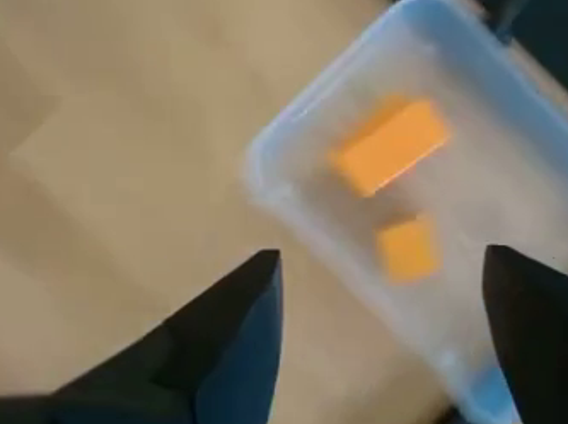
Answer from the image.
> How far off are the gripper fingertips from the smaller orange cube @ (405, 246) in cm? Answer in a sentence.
The gap from the gripper tips to the smaller orange cube @ (405, 246) is around 21 cm.
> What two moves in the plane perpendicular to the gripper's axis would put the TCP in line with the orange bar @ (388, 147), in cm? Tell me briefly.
You'd move 2 cm to the right and 4 cm down.
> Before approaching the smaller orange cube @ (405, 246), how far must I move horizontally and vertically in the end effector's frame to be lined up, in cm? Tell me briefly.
Shift 3 cm to the right and 9 cm down.
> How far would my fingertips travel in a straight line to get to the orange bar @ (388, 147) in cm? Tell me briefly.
Distance from the fingertips to the orange bar @ (388, 147): 21 cm.
